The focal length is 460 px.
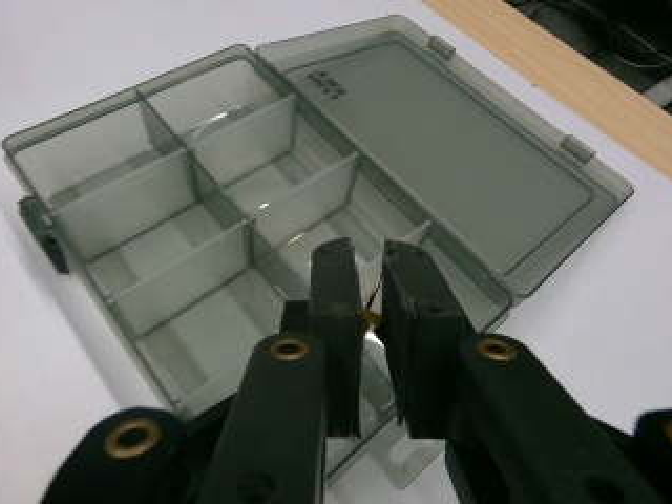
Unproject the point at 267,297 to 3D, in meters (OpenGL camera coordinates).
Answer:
(-0.033, -0.022, -0.217)

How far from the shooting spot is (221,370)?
19.9 centimetres

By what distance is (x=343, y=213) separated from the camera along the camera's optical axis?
24.7 centimetres

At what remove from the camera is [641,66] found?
1.50 meters

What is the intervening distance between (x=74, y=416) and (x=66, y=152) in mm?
123

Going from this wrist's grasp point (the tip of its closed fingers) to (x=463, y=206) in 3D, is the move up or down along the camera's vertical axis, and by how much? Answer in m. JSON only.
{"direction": "up", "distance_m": 0.032}

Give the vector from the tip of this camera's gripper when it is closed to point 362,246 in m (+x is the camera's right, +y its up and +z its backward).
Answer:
(0.007, 0.009, -0.126)

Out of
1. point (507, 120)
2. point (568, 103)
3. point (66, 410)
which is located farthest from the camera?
point (568, 103)

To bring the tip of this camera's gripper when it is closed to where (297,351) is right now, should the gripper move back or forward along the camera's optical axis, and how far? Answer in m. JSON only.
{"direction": "back", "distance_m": 0.042}

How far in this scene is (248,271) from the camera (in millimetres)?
223

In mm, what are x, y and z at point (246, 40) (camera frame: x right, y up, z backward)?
(-62, 147, -315)

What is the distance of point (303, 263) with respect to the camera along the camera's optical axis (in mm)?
230

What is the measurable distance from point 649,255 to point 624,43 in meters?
1.69

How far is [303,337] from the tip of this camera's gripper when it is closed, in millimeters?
41

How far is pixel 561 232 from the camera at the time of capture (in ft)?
0.84

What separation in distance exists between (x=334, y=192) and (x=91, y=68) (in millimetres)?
184

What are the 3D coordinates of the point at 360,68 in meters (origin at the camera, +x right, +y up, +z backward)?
(0.016, 0.119, -0.295)

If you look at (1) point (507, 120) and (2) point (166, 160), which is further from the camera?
(1) point (507, 120)

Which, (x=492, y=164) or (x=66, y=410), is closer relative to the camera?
(x=66, y=410)

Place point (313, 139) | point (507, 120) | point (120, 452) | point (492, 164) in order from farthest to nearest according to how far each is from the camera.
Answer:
1. point (507, 120)
2. point (492, 164)
3. point (313, 139)
4. point (120, 452)

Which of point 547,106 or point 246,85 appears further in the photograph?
point 547,106

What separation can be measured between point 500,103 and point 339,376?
274 millimetres

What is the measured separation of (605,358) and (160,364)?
21.0 centimetres

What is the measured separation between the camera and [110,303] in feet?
0.54

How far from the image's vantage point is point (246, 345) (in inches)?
8.11

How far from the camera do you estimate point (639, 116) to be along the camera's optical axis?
0.35 metres

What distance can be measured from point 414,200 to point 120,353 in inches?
5.76
